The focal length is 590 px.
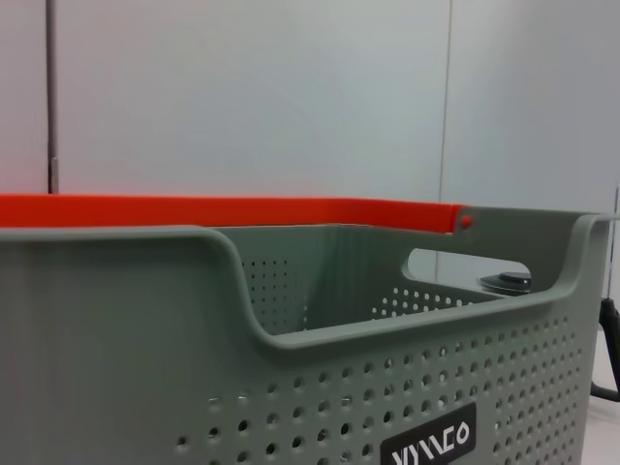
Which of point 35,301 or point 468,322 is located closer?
point 35,301

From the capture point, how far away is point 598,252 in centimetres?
32.0

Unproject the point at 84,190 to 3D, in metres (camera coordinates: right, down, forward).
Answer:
(-0.151, -0.032, 0.409)

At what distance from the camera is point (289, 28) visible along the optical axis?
1.635ft

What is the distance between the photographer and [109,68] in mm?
411

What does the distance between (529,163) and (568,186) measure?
101 millimetres

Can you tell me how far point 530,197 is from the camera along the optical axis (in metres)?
0.75

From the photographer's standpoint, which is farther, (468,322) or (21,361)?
(468,322)

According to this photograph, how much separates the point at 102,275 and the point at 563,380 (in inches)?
9.97

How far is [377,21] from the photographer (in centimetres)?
55.9

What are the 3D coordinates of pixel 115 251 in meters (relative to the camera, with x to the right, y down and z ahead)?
(-0.049, 0.004, 0.156)

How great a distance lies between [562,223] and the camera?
378mm

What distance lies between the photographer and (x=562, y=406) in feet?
1.03

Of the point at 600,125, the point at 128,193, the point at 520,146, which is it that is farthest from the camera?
the point at 600,125

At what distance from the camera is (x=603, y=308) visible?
53.0cm

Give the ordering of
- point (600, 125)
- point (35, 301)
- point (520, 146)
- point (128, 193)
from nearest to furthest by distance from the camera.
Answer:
point (35, 301), point (128, 193), point (520, 146), point (600, 125)

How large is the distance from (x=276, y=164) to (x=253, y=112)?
0.158ft

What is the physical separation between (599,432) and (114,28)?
0.51m

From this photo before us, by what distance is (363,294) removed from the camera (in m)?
0.51

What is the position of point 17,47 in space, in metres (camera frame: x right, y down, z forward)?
(-0.181, -0.120, 0.377)

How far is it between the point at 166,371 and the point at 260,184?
0.34 meters

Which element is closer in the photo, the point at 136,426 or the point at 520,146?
the point at 136,426

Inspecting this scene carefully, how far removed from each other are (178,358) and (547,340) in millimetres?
200
